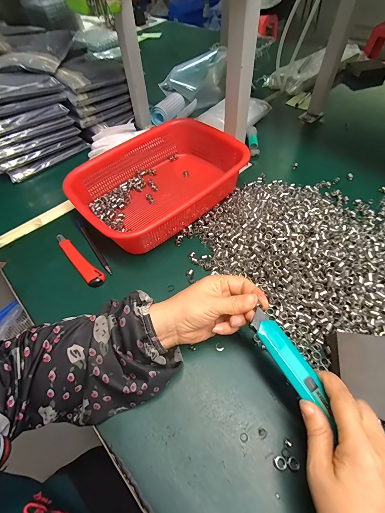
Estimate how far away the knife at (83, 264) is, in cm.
40.6
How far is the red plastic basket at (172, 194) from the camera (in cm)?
45.7
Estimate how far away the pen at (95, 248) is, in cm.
42.3
